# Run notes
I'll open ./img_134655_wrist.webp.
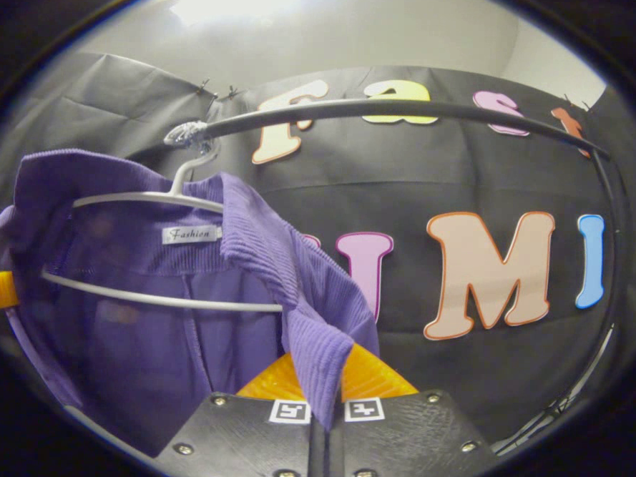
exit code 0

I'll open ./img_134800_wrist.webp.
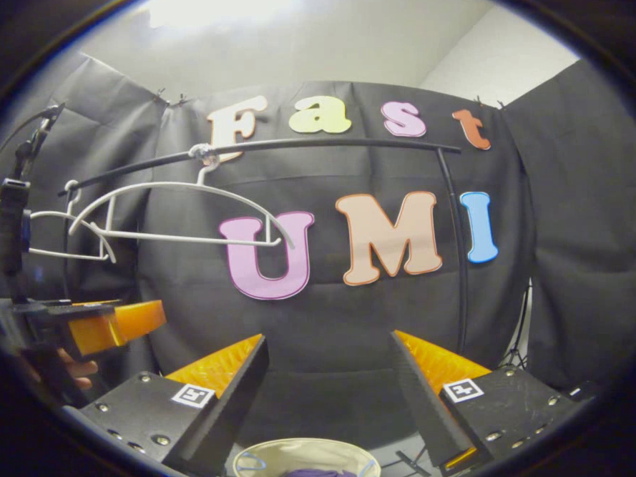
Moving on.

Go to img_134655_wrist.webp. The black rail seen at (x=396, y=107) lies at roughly 15.2 centimetres from the camera.
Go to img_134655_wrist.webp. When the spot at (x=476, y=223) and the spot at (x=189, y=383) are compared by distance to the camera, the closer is the spot at (x=189, y=383).
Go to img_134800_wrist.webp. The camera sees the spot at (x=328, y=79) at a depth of 92.3 centimetres.
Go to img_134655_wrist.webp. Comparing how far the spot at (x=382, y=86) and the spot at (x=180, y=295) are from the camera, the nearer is the spot at (x=180, y=295).
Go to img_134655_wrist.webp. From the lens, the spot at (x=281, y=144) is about 60.7 centimetres away.
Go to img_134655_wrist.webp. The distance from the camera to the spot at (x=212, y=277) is 18.6 centimetres.
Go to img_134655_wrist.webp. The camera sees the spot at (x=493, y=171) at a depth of 41.0 centimetres.
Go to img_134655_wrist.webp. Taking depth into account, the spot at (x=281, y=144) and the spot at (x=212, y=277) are 54.7 centimetres apart.
